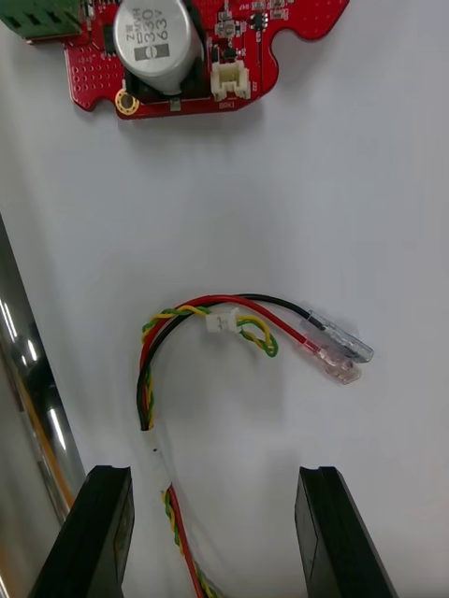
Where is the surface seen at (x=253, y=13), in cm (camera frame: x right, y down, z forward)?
(0.8, -6.3, 8.1)

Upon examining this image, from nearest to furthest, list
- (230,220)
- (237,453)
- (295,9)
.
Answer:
(295,9) < (230,220) < (237,453)

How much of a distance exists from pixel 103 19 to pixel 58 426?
4.53 inches

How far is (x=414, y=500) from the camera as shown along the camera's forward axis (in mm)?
131

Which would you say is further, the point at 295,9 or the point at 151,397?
the point at 151,397

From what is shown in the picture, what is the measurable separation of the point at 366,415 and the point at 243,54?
4.35 inches

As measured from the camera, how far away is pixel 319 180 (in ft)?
0.334

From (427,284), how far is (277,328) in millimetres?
47

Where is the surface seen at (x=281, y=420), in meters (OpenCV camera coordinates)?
(0.021, 0.040, 0.121)

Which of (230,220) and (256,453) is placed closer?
(230,220)

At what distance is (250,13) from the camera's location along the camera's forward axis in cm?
8.1

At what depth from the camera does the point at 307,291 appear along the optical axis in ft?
0.361

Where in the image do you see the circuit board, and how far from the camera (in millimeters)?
(188, 46), 71 millimeters

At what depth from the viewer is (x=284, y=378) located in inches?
4.62

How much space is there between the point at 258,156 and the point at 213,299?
4.1cm

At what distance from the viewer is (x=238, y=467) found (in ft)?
0.413

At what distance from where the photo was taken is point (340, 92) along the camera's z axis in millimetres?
96

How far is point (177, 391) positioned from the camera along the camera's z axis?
11.8cm
